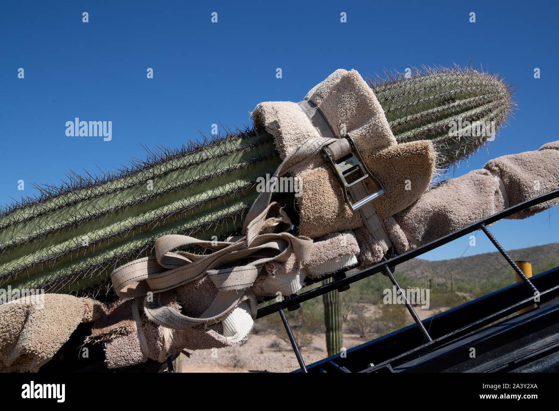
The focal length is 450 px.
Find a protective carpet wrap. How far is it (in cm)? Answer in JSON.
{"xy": [368, 139], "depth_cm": 101.2}
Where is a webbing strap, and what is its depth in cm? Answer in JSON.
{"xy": [221, 262], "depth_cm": 97.9}
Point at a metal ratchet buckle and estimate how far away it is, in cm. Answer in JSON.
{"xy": [352, 174], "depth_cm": 103.8}
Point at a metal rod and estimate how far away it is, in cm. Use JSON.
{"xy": [407, 303], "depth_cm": 97.4}
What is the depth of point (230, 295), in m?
0.97
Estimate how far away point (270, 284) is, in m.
1.00
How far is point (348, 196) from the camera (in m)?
1.01
